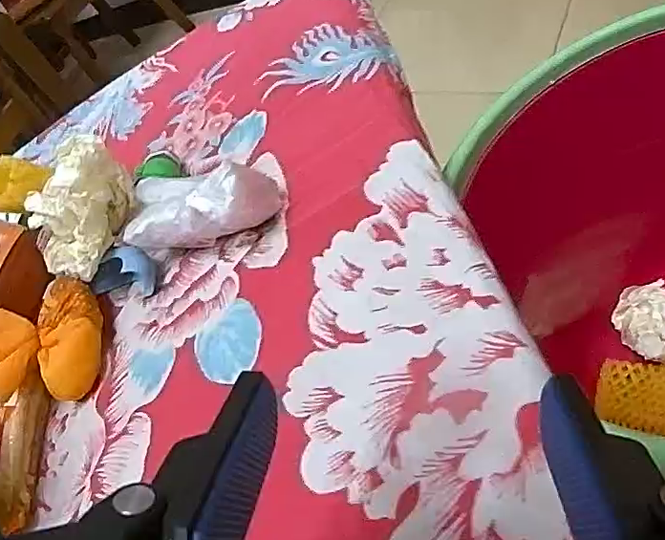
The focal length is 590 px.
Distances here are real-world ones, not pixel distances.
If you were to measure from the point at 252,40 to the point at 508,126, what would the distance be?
189 mm

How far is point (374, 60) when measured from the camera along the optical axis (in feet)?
0.970

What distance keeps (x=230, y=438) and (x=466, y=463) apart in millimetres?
90

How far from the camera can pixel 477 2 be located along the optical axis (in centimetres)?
123.1

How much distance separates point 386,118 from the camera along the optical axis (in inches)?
10.33

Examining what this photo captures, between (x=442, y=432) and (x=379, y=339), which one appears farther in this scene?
(x=379, y=339)

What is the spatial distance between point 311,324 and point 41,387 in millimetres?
145

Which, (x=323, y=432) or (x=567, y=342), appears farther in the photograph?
(x=567, y=342)

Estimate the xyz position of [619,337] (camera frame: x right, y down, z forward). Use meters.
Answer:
(0.215, 0.054, 0.406)

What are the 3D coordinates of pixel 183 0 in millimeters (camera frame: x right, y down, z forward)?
(-554, -943, 1899)

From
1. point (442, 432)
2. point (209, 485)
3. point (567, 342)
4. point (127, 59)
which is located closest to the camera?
point (209, 485)

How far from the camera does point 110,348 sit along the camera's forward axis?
26.4 cm

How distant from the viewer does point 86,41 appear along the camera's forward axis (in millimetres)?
2221

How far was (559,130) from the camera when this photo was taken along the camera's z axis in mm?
302

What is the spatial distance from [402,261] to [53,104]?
1.504 metres

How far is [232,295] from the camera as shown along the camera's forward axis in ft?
0.803

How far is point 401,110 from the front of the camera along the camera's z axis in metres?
0.263

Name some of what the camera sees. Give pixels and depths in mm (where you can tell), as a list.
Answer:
- paper ball (654,319): 381 mm
- orange net (654,396)
